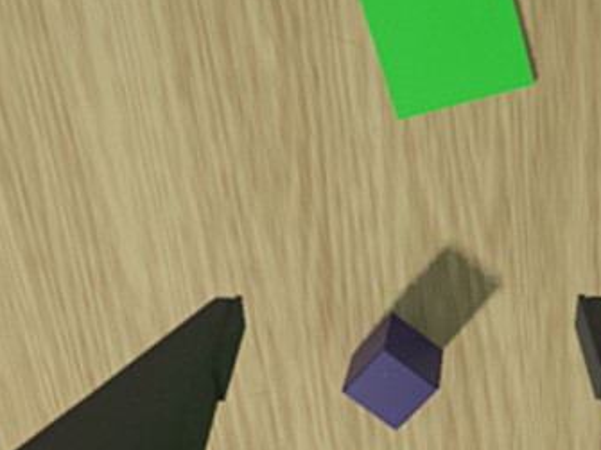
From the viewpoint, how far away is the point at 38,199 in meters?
0.376

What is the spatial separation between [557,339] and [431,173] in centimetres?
10.0

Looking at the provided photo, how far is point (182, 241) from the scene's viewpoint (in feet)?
1.204

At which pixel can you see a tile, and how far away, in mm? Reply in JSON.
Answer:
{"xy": [445, 31], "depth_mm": 295}

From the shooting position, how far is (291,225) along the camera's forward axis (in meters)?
0.350

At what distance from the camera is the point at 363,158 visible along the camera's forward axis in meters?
0.329

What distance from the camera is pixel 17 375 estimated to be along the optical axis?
42.3 centimetres

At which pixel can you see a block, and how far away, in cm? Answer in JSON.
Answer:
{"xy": [393, 372], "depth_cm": 33.2}

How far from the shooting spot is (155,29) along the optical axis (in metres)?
0.327

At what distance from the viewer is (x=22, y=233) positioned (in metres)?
0.386

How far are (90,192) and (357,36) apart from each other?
147 millimetres

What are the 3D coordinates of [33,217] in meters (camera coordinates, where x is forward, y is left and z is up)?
(0.381, 0.124, 0.004)

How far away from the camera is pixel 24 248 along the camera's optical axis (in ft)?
1.277

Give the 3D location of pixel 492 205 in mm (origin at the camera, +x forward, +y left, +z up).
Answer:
(323, -84, 8)
